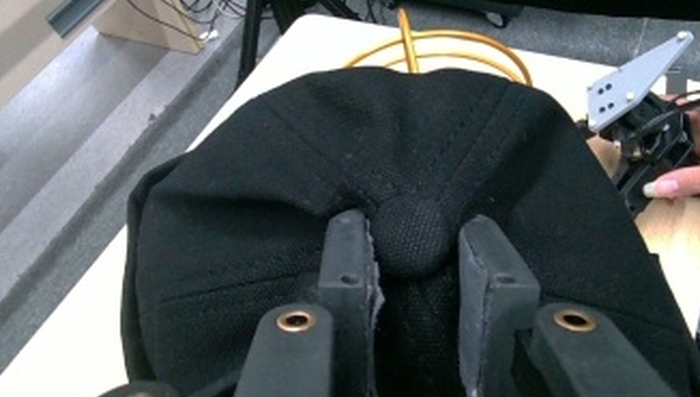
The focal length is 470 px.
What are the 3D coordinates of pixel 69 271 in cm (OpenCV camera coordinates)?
(-81.3, 21.3, 135.7)

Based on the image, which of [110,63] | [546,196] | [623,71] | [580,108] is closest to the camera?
[546,196]

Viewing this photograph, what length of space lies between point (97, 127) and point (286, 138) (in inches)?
69.57

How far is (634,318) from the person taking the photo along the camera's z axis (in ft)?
0.342

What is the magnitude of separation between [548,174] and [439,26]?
1600 mm

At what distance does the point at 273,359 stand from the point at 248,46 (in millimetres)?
1597

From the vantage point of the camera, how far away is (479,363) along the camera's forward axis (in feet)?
0.273

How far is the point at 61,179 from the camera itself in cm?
156.4

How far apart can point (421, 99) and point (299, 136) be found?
1.62 inches

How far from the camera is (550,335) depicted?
2.61 inches

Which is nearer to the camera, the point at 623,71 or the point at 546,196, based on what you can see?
the point at 546,196

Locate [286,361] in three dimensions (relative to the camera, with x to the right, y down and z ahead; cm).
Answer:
(-0.9, 2.2, 6.3)

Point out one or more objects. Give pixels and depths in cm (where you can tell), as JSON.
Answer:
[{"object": "cap", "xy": [260, 198], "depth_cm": 12.7}, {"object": "stand", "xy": [443, 46]}]

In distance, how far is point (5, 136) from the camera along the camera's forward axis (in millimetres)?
1756

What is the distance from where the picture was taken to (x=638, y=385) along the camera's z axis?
56 mm

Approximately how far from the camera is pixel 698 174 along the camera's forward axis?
14.62 inches

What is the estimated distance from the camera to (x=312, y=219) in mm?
122

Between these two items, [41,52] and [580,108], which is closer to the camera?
[580,108]
